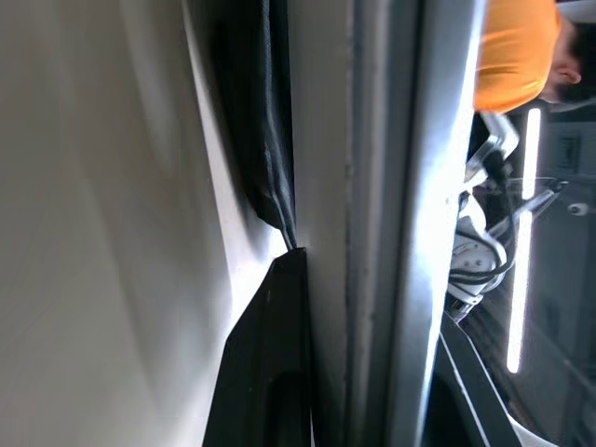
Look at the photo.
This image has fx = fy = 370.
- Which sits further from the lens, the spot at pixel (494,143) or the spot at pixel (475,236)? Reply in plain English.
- Out of the spot at pixel (475,236) and the spot at pixel (494,143), the one further from the camera is the spot at pixel (475,236).
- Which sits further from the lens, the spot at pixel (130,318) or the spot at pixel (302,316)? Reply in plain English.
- Out of the spot at pixel (302,316) and the spot at pixel (130,318), the one further from the camera is the spot at pixel (130,318).
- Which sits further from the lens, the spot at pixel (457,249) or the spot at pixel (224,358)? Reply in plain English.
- Out of the spot at pixel (224,358) and the spot at pixel (457,249), the one further from the camera is the spot at pixel (457,249).
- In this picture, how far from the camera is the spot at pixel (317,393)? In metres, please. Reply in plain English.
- The distance from the camera to the spot at pixel (317,393) is 0.065 meters.
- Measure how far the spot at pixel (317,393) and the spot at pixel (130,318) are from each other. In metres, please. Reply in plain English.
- A straight line from the spot at pixel (317,393) to the spot at pixel (130,318) would be 0.057 meters long.
